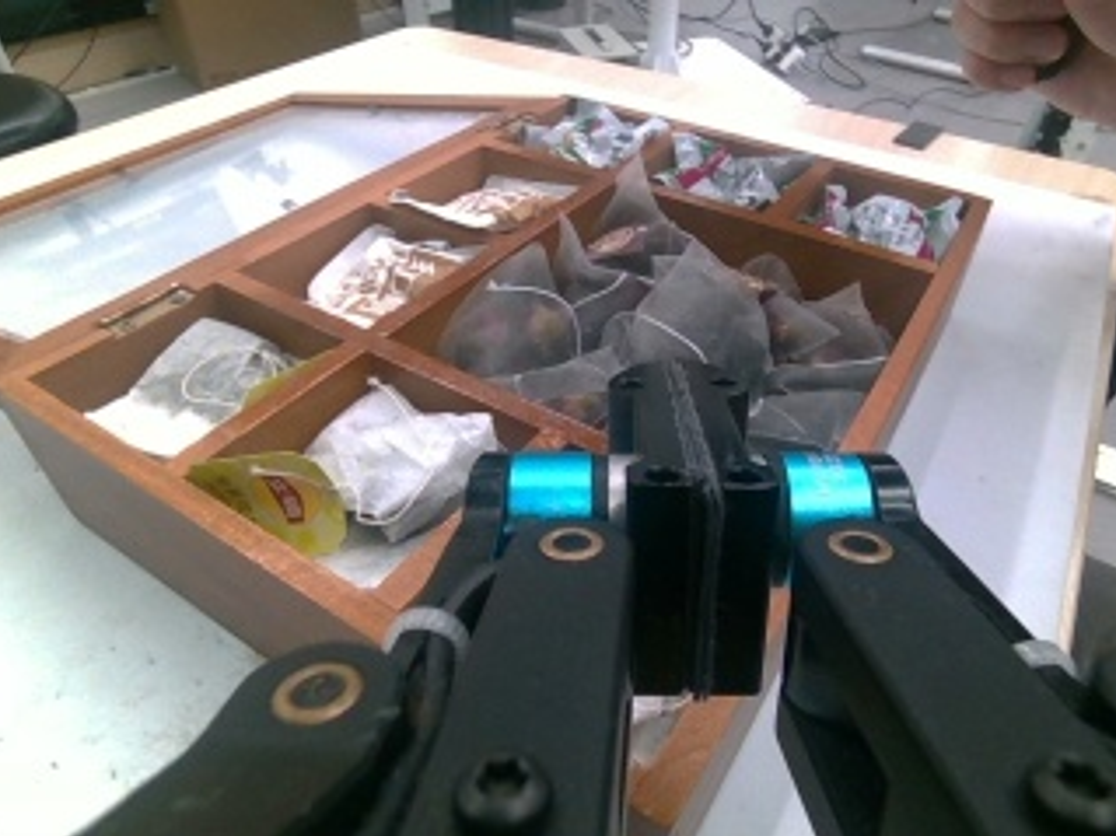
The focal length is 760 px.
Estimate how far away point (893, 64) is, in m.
2.613
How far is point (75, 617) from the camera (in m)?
0.196
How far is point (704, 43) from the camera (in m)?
2.468
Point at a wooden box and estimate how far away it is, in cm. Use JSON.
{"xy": [50, 369], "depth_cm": 19.2}
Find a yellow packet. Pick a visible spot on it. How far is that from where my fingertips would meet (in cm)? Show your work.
Where the fingertips would meet: pixel (675, 461), depth: about 11.2 cm
Yellow packet: pixel (274, 484), depth: about 16.6 cm
Forward = object depth - fingertip depth = 16.6 - 11.2 = 5.4 cm
Right of the fingertips: about -8.3 cm
Down from the fingertips: about 0.8 cm
Total distance = sqrt(forward^2 + right^2 + down^2) = sqrt(5.4^2 + (-8.3)^2 + 0.8^2) = 9.9 cm
